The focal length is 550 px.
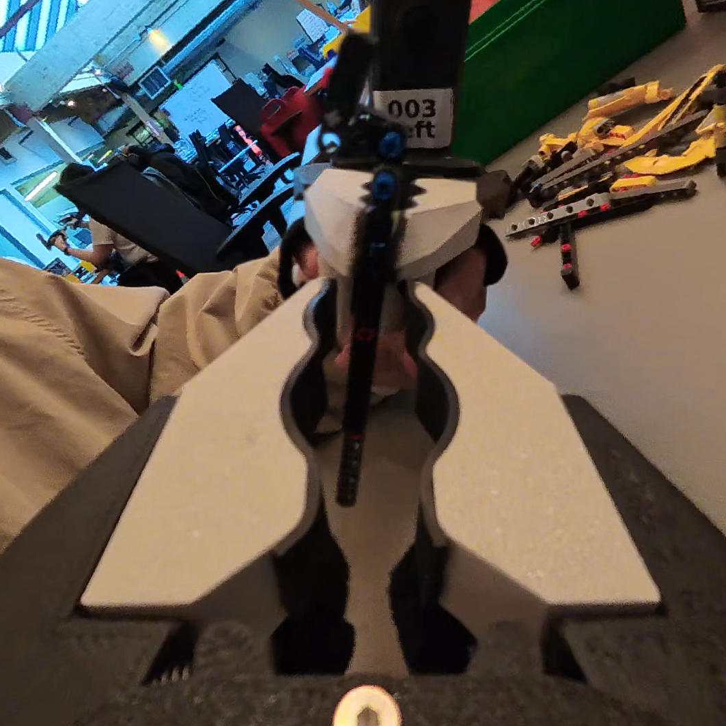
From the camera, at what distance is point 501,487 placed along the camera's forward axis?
0.255 feet

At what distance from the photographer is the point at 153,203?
4.780 feet

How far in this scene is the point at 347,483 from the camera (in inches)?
6.53

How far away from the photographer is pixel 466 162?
257mm

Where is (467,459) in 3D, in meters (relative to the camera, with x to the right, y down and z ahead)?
(0.016, 0.014, 0.082)

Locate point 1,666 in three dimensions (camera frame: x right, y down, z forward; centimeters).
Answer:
(-3.7, 3.2, 6.0)

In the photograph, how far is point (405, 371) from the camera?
0.260 m

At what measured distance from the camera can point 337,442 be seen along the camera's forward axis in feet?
1.246

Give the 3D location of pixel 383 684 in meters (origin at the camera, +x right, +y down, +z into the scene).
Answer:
(0.002, 0.030, 0.054)

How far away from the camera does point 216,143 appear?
4.500 metres

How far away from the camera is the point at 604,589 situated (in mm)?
65

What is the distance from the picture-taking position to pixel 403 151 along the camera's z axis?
14.1 cm
